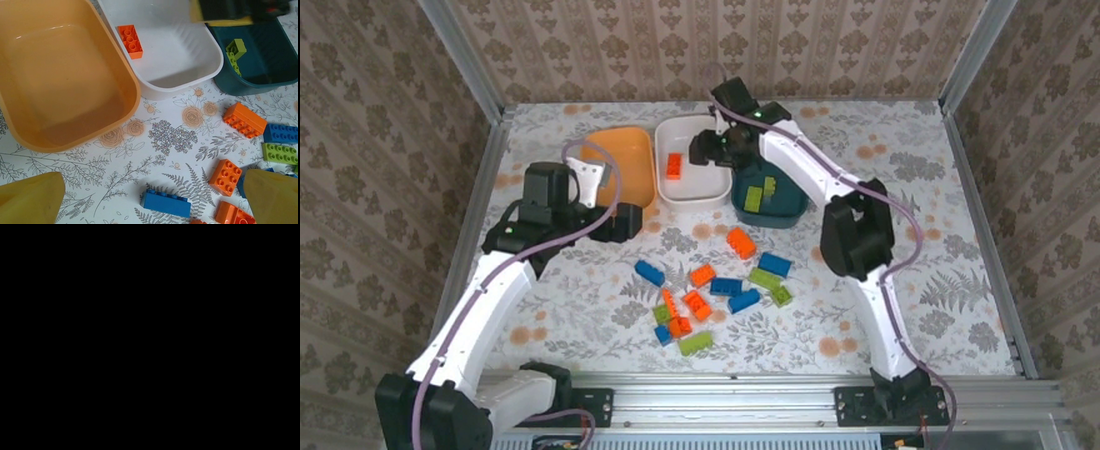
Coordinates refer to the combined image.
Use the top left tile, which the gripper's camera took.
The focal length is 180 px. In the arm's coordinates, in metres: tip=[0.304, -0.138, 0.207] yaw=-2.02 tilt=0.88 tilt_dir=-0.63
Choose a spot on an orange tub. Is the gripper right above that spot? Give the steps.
Orange tub: pixel (61, 84)
Spot straight below the gripper: (126, 187)
Error right in the image ≈ -0.114 m
Error up in the image ≈ 0.156 m
Image right, in the arm's axes = (cos(yaw), sin(yaw)) = (cos(-2.02), sin(-2.02)) = (-0.434, -0.901)
Image up, in the arm's axes = (-sin(yaw), cos(yaw)) = (0.901, -0.434)
Move = error right × image right + error up × image up = -0.114 × (-0.434, -0.901) + 0.156 × (0.901, -0.434) = (0.190, 0.035) m
Goal = tip + move = (0.304, -0.138) + (0.190, 0.035) = (0.494, -0.103) m
Distance to move = √(0.190² + 0.035²) = 0.193 m
Lined up (within 0.02 m)? 0.193 ≥ 0.02, so no
